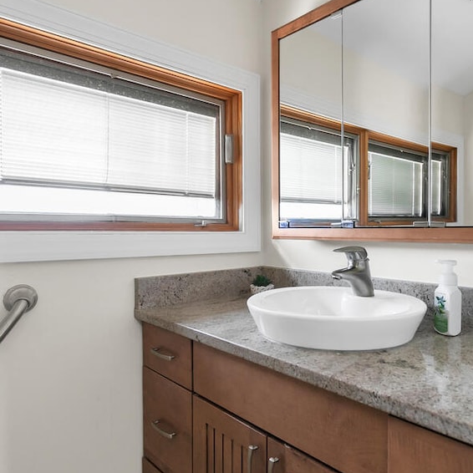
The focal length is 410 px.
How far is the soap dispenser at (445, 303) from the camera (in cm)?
102.7
